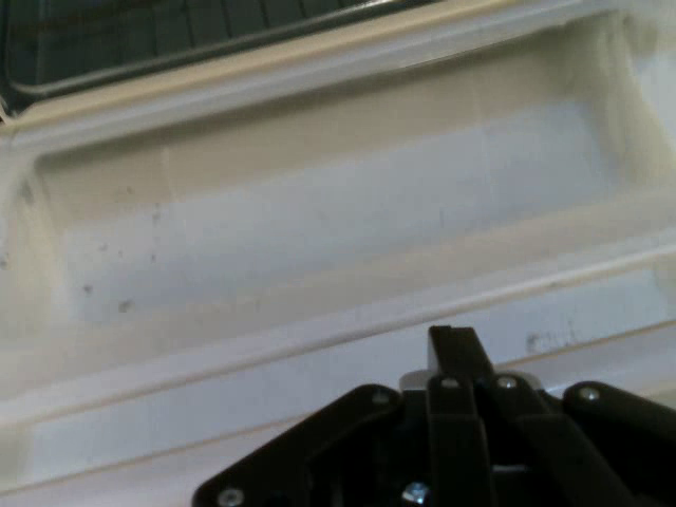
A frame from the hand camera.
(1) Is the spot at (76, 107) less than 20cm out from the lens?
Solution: Nope.
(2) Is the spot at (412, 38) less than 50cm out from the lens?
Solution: Yep.
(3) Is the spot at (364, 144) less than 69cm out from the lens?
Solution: Yep.
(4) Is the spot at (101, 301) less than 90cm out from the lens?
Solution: Yep.
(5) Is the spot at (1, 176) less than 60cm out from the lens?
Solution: Yep.
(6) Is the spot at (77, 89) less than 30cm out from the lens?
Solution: Nope.
